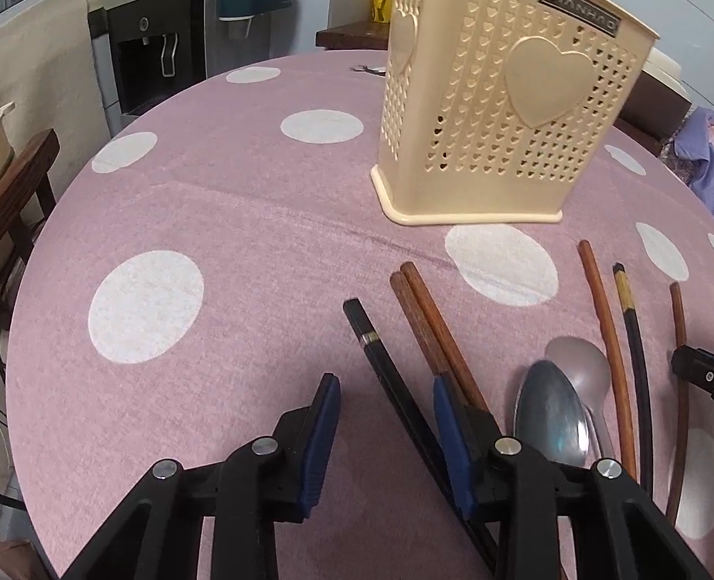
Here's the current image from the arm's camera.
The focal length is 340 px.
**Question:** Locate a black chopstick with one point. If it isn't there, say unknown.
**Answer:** (380, 361)

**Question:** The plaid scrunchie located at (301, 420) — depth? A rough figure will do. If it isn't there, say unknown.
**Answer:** unknown

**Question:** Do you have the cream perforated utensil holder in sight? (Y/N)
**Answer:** Y

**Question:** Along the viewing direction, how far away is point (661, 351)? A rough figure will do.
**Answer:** ~15 cm

